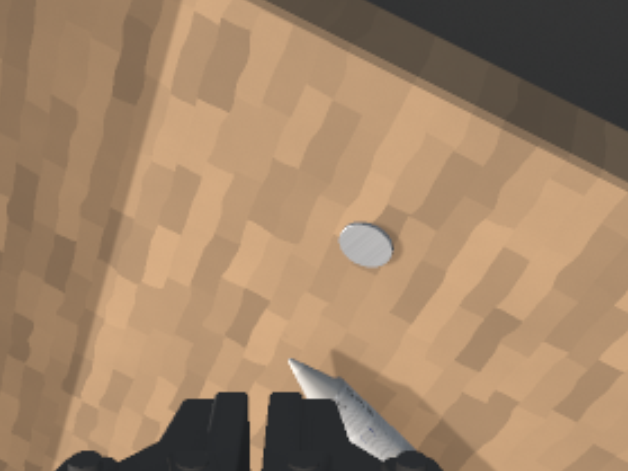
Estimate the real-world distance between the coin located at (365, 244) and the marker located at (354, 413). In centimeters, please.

around 8.4 centimetres

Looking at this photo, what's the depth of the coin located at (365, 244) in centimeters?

around 34.5 centimetres

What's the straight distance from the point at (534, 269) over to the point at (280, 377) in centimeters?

around 13.4 centimetres

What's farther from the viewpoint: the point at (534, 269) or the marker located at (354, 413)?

the marker located at (354, 413)

